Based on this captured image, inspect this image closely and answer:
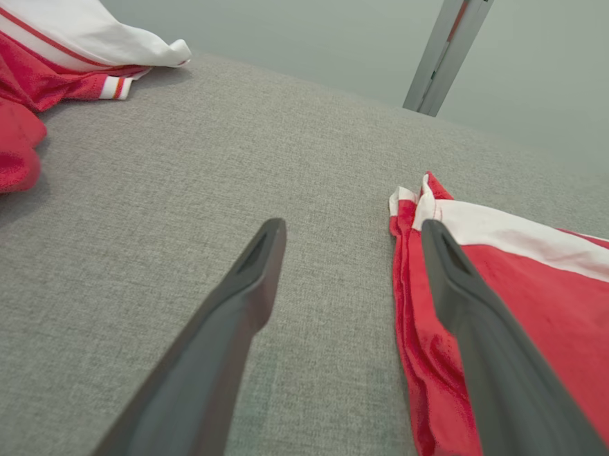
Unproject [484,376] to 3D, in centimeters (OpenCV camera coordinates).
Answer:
(3.5, 2.9, 6.3)

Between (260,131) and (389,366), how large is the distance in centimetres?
18.7

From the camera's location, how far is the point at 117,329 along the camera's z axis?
14.6 centimetres

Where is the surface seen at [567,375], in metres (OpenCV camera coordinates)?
(0.124, 0.070, 0.146)

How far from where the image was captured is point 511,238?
20.0 cm

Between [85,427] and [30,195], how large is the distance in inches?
4.76

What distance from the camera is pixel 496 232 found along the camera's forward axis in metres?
0.20

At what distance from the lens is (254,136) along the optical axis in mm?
250

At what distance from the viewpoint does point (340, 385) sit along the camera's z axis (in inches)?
5.68

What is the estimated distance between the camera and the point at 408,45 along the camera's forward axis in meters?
0.57

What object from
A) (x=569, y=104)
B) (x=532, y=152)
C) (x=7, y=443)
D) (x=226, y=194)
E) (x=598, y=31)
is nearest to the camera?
(x=7, y=443)

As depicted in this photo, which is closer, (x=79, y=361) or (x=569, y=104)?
(x=79, y=361)

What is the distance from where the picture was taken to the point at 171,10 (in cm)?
58.7

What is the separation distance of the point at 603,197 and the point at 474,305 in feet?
1.16

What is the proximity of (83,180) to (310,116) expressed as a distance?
174 millimetres

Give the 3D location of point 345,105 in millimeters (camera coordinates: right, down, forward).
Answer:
(42, -124, 332)

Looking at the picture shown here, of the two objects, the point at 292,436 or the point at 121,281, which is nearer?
the point at 292,436

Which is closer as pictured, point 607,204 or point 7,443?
point 7,443

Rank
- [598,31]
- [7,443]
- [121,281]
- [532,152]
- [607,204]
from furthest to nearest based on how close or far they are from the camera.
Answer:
[598,31], [532,152], [607,204], [121,281], [7,443]

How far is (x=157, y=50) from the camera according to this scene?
260 millimetres

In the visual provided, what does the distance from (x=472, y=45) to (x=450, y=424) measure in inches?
24.99

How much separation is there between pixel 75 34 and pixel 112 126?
6.6 cm

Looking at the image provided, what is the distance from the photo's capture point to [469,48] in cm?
55.8
